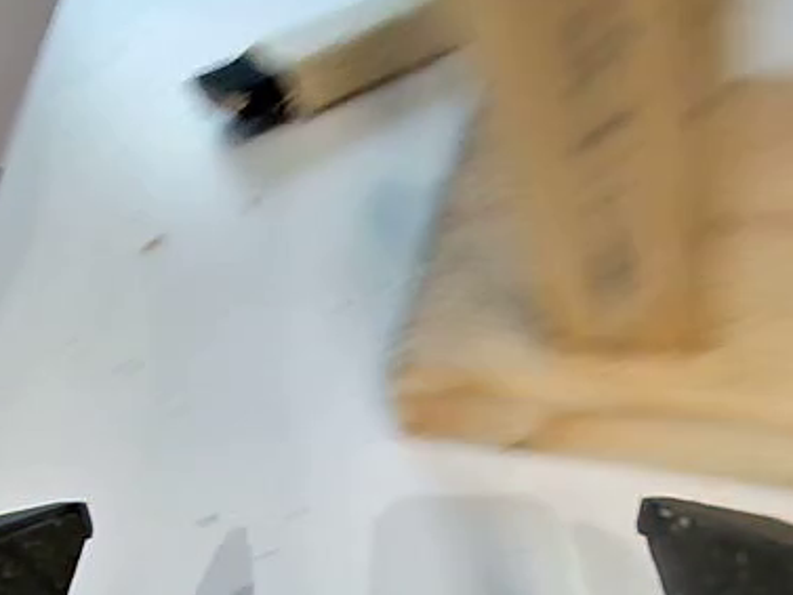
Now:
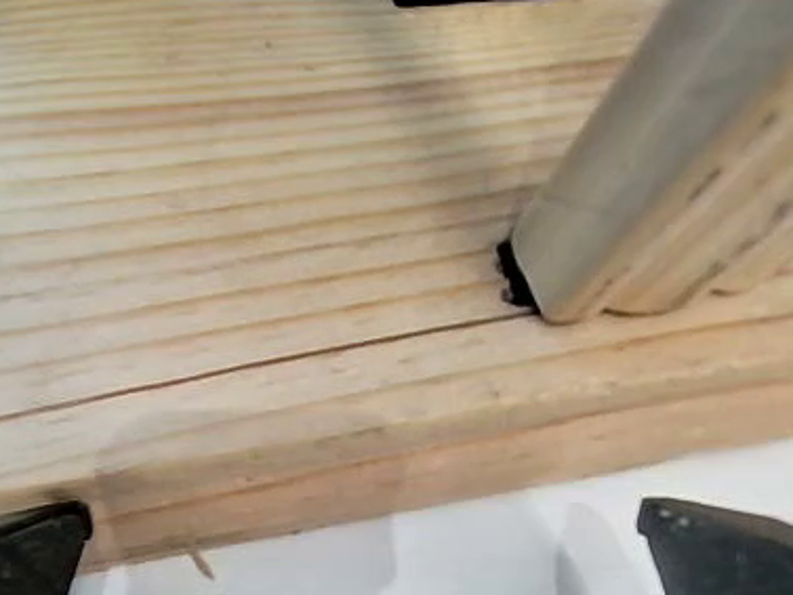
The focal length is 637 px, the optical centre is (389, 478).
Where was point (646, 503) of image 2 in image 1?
on the gripper
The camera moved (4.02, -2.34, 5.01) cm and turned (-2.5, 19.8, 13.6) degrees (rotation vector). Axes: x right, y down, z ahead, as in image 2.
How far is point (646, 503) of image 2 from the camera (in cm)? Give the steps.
Same point in image 1: it moves with the camera, so can't triangulate
Depth by eye ≈ 9.3 cm
